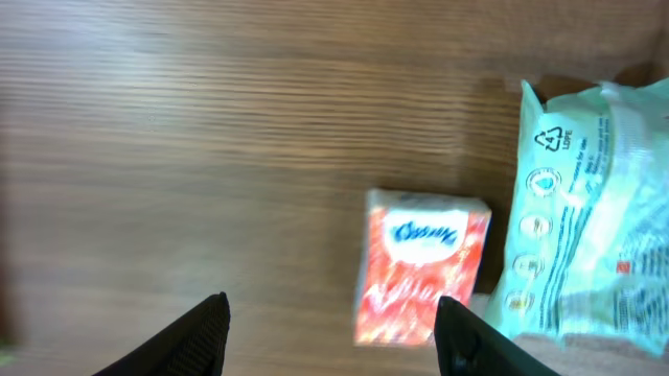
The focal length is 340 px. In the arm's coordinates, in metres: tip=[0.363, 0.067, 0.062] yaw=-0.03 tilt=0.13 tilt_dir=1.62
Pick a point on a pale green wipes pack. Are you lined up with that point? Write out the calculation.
Pale green wipes pack: at (583, 285)
Spot straight below the gripper: (333, 209)
Error right in the image ~ 0.108 m
Error up in the image ~ -0.022 m
Image right, in the arm's axes = (cos(yaw), sin(yaw)) = (cos(-0.03), sin(-0.03)) = (1.000, -0.030)
Image up, in the arm's axes = (-sin(yaw), cos(yaw)) = (0.030, 1.000)
Move = error right * image right + error up * image up = 0.108 * (1.000, -0.030) + (-0.022) * (0.030, 1.000) = (0.107, -0.025) m
New position = tip + move = (0.363, 0.067) + (0.107, -0.025) = (0.470, 0.042) m
Distance to move = sqrt(0.107**2 + (-0.025)**2) = 0.110 m
Lined up (within 0.02 m)? 0.110 >= 0.02, so no
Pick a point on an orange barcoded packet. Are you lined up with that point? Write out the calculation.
Orange barcoded packet: at (425, 228)
Spot straight below the gripper: (333, 209)
Error right in the image ~ 0.040 m
Error up in the image ~ 0.000 m
Image right, in the arm's axes = (cos(yaw), sin(yaw)) = (cos(-0.03), sin(-0.03)) = (1.000, -0.030)
Image up, in the arm's axes = (-sin(yaw), cos(yaw)) = (0.030, 1.000)
Move = error right * image right + error up * image up = 0.040 * (1.000, -0.030) + 0.000 * (0.030, 1.000) = (0.040, -0.001) m
New position = tip + move = (0.363, 0.067) + (0.040, -0.001) = (0.403, 0.066) m
Distance to move = sqrt(0.040**2 + (-0.001)**2) = 0.040 m
Lined up (within 0.02 m)? 0.040 >= 0.02, so no
